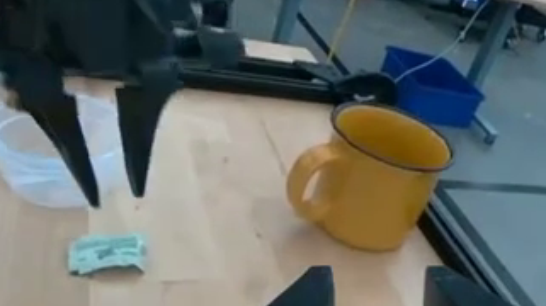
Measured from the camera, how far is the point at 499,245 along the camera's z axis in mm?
2106

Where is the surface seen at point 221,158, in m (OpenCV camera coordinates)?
(-0.048, 0.007, 0.546)

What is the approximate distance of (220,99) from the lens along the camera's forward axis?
2.142 ft

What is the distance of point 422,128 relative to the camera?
491mm

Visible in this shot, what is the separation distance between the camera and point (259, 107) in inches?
26.01

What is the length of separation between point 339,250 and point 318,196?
51 mm

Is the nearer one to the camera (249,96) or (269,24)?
(249,96)

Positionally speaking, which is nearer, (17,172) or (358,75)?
(17,172)

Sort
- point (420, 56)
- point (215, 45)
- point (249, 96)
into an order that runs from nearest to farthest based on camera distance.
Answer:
point (215, 45) < point (249, 96) < point (420, 56)

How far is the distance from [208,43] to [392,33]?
371.5cm

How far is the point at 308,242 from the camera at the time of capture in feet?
1.528

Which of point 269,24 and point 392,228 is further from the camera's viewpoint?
point 269,24

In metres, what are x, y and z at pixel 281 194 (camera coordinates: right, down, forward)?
(0.009, 0.040, 0.519)

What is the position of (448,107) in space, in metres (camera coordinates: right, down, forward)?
(0.931, -0.238, 2.859)

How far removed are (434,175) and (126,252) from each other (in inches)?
9.69

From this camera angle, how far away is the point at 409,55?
3058 mm

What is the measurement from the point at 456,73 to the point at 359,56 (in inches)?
23.42

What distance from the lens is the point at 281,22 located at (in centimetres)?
267.8

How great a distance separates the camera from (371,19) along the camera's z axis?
4.040m

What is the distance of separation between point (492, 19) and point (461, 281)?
10.107 feet

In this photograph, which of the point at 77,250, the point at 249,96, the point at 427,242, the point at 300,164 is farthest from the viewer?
the point at 249,96

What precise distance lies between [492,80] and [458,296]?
4122mm

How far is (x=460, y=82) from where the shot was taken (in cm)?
298.8
